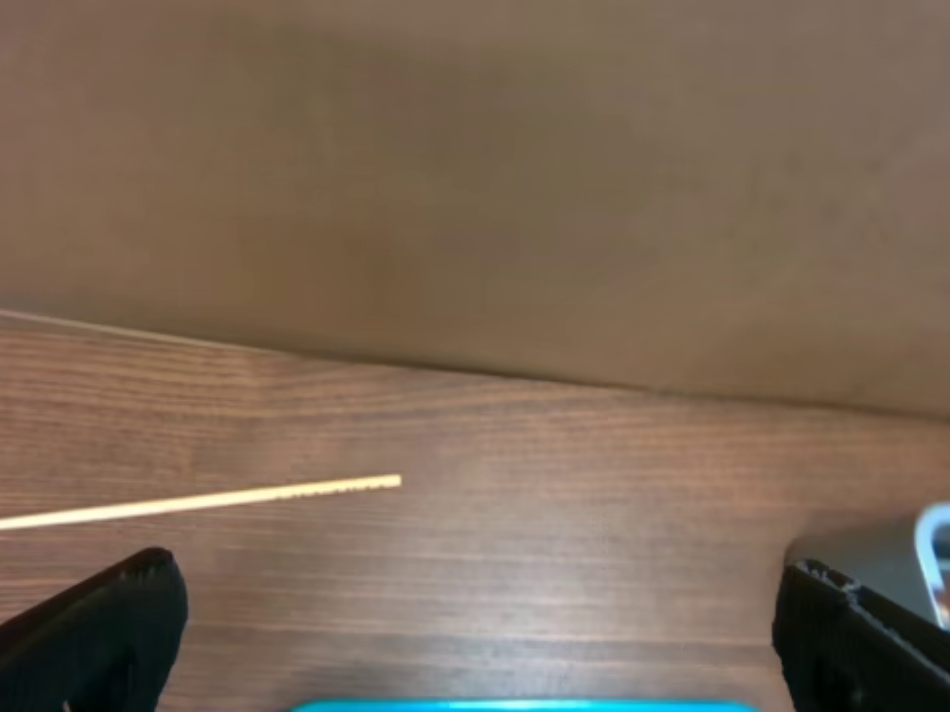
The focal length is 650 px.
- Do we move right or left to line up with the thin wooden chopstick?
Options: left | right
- left
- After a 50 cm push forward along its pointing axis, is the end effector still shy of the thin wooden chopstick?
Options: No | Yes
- No
